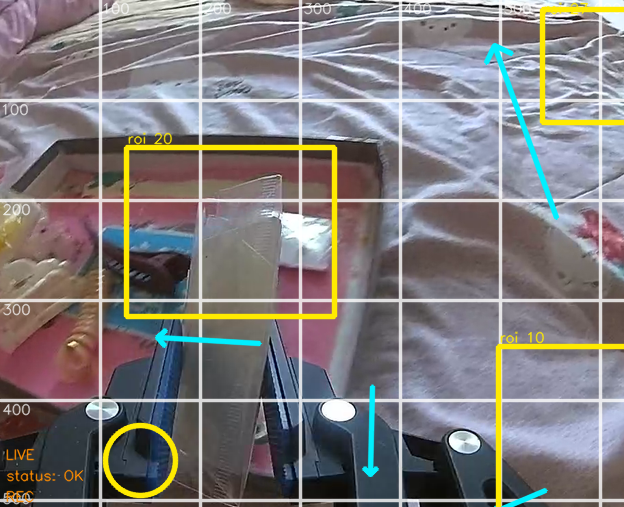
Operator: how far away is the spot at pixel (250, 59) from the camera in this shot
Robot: roughly 480 mm
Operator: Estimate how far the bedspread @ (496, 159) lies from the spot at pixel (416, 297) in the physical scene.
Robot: roughly 150 mm
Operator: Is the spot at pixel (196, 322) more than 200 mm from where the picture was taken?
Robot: no
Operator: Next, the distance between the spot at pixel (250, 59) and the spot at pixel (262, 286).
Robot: roughly 450 mm
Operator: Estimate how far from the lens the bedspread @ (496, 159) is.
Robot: roughly 314 mm
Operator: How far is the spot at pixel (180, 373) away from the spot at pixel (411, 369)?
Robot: roughly 139 mm
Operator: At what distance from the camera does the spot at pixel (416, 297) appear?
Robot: roughly 244 mm
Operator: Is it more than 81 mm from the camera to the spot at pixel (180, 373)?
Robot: yes
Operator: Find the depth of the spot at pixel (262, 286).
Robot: roughly 109 mm
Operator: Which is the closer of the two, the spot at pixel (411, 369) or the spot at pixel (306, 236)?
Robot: the spot at pixel (411, 369)
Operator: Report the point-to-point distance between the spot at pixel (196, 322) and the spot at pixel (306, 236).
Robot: roughly 156 mm
